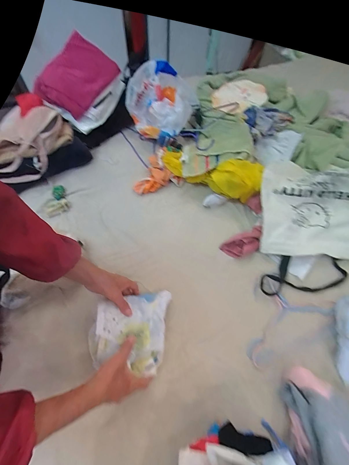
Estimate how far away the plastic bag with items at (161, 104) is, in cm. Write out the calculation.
Endpoints: (156, 60), (156, 138)
Physical size ≈ 28.0 cm
Size in the image = 138 - 60 = 78 px
Focal length ≈ 220 px
Depth = focal length · physical size / size in the image = 220 · 28.0 / 78 = 79.0 cm
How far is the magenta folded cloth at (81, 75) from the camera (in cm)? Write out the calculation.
Endpoints: (98, 47), (52, 104)
Physical size ≈ 24.7 cm
Size in the image = √((98 - 52)² + (104 - 47)²) = 73 px
Depth = focal length · physical size / size in the image = 220 · 24.7 / 73 = 74.4 cm
